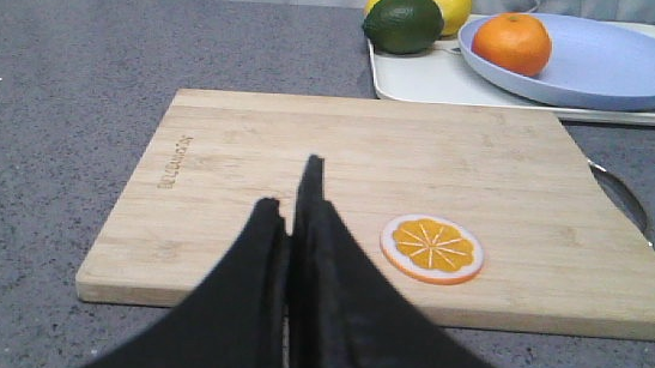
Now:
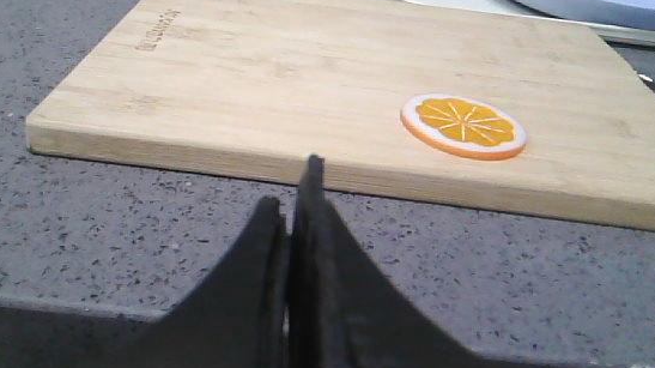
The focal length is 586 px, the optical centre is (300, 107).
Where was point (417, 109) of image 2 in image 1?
[393, 235]
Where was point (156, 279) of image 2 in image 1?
out of view
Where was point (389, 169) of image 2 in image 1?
hidden
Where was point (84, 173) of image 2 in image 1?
[124, 318]
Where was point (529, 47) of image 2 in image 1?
[497, 145]
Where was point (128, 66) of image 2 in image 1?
[153, 208]
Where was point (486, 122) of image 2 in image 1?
[451, 244]
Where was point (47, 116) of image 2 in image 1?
[92, 273]
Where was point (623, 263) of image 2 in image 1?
out of view
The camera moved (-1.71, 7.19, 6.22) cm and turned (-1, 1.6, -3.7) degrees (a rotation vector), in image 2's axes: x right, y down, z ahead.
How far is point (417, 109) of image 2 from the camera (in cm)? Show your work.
Same point in image 1: (393, 235)
Lens distortion: small
Corrected for the turn = (393, 235) rotated by (1, -1.6, 3.7) degrees = (368, 229)
Parallax in y = 229 - 109 = 120 px
Pixels from centre = 229 - 107 = 122 px
Depth = (focal length * move down - pixels from centre * move ahead) / parallax = (586 * 7.19 - 122 * 6.22) / 120 = (4213.34 - 758.84) / 120 = 3454.5 / 120 = 28.8 cm
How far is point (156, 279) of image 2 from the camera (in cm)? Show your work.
Same point in image 1: out of view, so can't triangulate
Depth: about 19.9 cm
